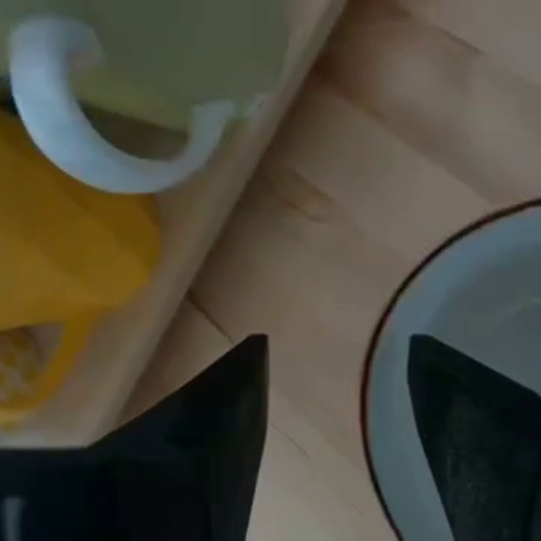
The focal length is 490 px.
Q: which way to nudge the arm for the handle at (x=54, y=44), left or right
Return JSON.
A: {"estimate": "left"}
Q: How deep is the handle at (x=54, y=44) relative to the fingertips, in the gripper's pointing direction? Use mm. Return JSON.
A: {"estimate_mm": 49}
